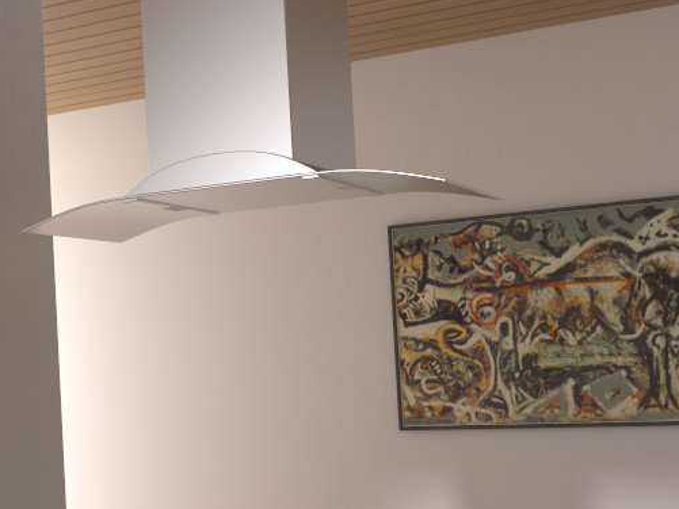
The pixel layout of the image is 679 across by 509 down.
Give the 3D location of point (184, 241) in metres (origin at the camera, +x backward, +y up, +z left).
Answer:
(-5.13, 0.06, 0.66)

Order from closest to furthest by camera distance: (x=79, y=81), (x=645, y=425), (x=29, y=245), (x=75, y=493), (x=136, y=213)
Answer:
(x=136, y=213) < (x=29, y=245) < (x=645, y=425) < (x=79, y=81) < (x=75, y=493)

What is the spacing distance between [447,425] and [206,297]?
1172 mm

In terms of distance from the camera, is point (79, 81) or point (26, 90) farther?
point (79, 81)

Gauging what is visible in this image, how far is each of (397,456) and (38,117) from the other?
2737 millimetres

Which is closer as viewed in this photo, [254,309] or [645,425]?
[645,425]

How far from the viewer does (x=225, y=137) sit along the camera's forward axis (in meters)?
1.82

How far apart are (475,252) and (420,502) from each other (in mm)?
987

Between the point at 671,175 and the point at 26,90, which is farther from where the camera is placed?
the point at 671,175

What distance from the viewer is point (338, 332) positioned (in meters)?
4.83

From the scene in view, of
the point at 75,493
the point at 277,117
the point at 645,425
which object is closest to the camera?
the point at 277,117

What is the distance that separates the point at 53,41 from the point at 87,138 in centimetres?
116

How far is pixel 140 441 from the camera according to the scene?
516 centimetres

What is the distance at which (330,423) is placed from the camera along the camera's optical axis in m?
4.82

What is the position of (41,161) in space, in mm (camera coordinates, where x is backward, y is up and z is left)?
(-2316, 183, 582)

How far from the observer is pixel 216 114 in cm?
183

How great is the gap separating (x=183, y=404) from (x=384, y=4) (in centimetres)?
195

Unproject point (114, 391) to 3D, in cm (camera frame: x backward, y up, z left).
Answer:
(-523, -61, 99)

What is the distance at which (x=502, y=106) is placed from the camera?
4.63 m

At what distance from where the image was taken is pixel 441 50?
15.5 feet

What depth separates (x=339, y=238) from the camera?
4852 millimetres

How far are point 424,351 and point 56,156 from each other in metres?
1.96

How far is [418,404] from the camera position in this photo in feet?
15.3
